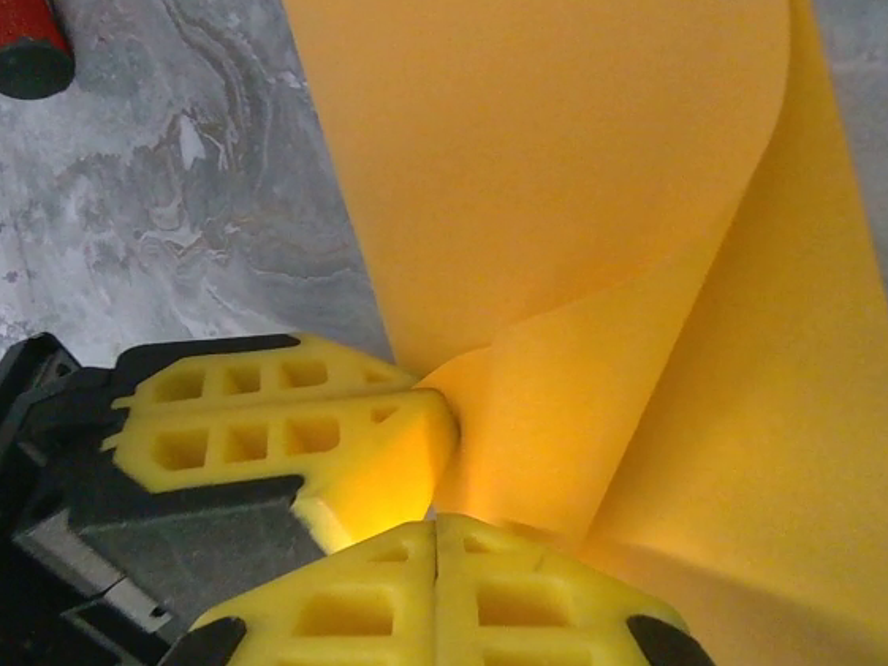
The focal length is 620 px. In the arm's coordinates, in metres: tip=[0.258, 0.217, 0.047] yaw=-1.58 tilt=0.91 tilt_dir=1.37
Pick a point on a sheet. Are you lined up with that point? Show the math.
Sheet: at (586, 173)
Where the gripper would land, going straight down: (561, 482)
Gap right in the picture ≈ 0.001 m
Gap up in the picture ≈ 0.054 m
Picture right, in the arm's axes = (cos(yaw), sin(yaw)) = (cos(-1.58), sin(-1.58)) = (-0.009, -1.000)
Picture up, in the arm's axes = (-sin(yaw), cos(yaw)) = (1.000, -0.009)
Move = gap right × picture right + gap up × picture up = 0.001 × (-0.009, -1.000) + 0.054 × (1.000, -0.009) = (0.054, -0.001) m
New position = tip + move = (0.258, 0.217) + (0.054, -0.001) = (0.312, 0.216) m
Length of the move = √(0.054² + (-0.001)²) = 0.054 m
Lined up (within 0.02 m)? 0.054 ≥ 0.02, so no
